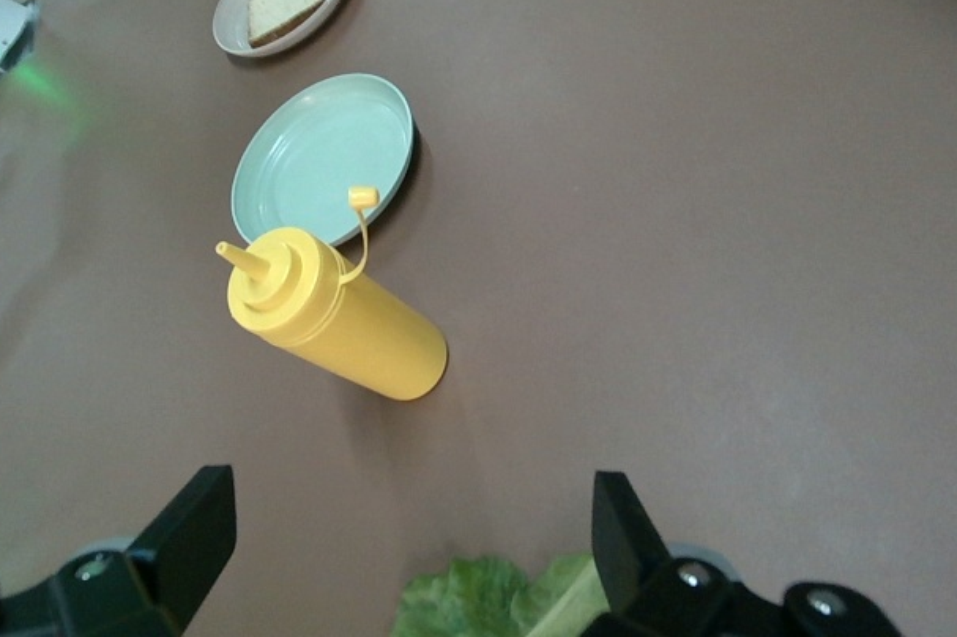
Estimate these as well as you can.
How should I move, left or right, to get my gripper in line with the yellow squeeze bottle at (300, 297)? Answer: left
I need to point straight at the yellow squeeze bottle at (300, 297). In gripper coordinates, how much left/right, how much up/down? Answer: 2.7 in left, 0.9 in up
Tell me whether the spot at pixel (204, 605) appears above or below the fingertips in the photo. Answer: below
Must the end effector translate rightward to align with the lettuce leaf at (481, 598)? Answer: yes
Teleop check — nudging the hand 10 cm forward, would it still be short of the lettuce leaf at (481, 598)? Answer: yes
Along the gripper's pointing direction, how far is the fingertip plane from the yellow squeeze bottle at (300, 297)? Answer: 6.1 in
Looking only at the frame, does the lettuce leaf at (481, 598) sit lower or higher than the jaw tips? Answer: lower
